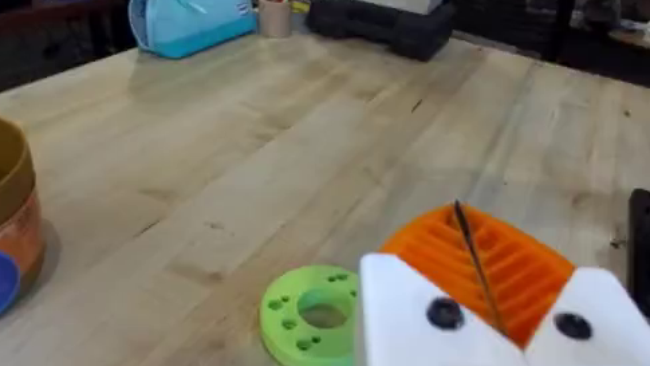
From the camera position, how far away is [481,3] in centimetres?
160.9

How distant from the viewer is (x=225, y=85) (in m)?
0.684

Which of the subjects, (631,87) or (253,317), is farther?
(631,87)

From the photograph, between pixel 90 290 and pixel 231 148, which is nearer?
pixel 90 290

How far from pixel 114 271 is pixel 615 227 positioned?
0.464 m

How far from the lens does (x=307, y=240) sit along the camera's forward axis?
0.426m

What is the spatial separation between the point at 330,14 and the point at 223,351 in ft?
2.303

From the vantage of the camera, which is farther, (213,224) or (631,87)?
(631,87)

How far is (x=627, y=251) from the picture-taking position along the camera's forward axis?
0.448 metres

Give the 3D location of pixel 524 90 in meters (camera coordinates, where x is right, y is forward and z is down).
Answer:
(0.311, 0.755, -0.144)

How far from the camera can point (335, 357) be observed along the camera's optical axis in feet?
1.007

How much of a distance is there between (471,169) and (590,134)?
8.75 inches

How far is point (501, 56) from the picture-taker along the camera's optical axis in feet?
2.893

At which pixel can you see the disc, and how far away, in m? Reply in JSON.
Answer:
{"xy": [312, 321], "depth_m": 0.351}

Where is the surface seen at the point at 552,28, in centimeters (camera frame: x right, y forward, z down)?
(70.4, 150.1, -47.5)

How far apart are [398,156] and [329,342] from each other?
0.955 ft

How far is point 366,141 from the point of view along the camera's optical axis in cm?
58.1

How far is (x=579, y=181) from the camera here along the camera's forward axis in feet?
1.787
